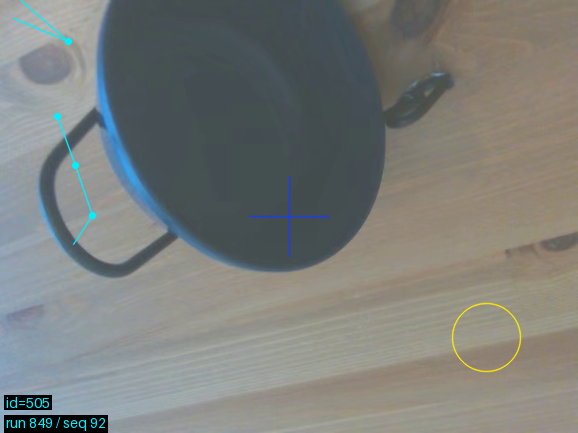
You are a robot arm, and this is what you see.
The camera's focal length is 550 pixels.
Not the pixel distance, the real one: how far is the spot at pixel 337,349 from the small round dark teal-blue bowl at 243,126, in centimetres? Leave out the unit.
16.4

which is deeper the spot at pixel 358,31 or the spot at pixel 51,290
spot at pixel 51,290

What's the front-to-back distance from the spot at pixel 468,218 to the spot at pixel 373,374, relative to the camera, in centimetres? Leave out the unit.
5.8

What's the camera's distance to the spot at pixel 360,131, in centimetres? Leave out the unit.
26.4

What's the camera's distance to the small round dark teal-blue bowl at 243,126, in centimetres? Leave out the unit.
26.2

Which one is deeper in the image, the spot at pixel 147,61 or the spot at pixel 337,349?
spot at pixel 337,349

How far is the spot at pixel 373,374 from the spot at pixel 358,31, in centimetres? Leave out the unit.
21.2

